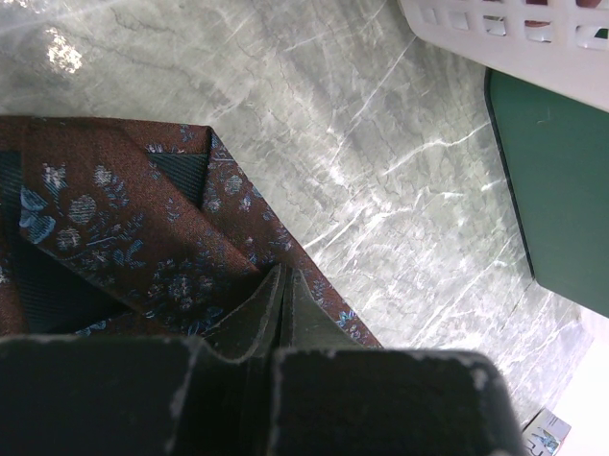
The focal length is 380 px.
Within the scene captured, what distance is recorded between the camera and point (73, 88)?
91mm

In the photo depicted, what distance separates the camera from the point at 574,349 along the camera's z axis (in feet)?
2.289

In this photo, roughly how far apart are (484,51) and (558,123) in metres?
0.094

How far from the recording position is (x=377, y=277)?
0.201m

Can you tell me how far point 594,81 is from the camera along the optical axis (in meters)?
0.097

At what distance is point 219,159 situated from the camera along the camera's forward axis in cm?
11.9

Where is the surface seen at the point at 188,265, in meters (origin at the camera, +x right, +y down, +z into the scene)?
(-0.036, 0.012, 0.117)

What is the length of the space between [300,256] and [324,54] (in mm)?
75

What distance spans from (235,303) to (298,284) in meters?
0.026

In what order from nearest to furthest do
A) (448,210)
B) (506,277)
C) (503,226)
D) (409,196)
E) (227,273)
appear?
(227,273), (409,196), (448,210), (503,226), (506,277)

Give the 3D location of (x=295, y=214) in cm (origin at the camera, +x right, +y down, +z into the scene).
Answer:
(-0.4, -0.5, 15.0)

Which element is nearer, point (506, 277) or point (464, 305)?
point (464, 305)

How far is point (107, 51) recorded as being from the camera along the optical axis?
3.65 inches

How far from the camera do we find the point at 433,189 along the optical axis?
0.207m

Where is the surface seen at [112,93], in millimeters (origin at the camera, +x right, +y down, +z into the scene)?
(-50, -35, 97)

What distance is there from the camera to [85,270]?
10.1cm

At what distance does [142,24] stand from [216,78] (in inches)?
0.93

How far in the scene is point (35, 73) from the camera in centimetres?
8.6

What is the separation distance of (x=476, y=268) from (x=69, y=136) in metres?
0.271

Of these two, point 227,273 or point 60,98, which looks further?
point 227,273

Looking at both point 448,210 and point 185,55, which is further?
point 448,210

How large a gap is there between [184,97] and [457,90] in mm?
143

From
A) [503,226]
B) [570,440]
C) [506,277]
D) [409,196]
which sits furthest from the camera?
[570,440]
